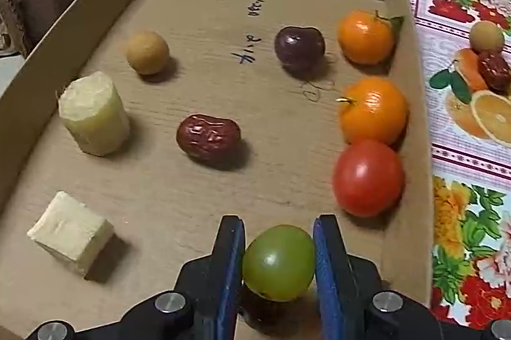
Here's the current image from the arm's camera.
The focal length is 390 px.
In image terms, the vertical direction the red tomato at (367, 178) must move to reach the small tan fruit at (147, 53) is up.
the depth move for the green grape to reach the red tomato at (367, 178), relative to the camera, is farther
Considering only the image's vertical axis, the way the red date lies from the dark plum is down.
